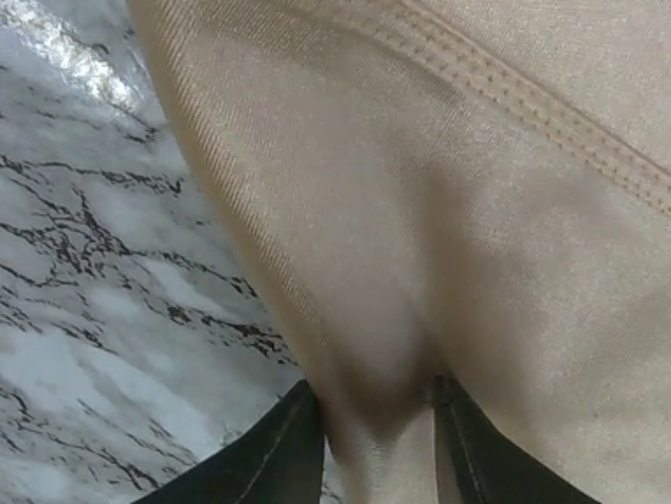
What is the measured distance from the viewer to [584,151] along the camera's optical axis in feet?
0.401

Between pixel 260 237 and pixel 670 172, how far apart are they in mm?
77

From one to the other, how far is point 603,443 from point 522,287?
0.047m

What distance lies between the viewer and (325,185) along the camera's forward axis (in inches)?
5.06

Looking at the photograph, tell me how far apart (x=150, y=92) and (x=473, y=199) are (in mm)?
61

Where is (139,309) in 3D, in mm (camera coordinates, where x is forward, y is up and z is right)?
(145, -12, -40)

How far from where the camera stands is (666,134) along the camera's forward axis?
12.0cm

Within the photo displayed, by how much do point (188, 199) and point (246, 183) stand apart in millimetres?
14

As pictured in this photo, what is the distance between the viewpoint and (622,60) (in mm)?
115

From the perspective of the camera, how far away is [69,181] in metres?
0.134

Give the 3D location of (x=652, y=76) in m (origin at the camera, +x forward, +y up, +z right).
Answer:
(0.116, 0.030, 0.055)

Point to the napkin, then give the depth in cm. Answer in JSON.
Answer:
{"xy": [629, 141], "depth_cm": 12.1}

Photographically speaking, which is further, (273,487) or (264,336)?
(264,336)

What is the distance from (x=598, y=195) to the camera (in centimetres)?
12.5

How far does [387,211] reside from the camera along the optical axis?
0.131m

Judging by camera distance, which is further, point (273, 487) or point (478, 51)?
point (478, 51)

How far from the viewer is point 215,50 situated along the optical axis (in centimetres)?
11.9

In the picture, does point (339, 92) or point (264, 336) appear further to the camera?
point (264, 336)
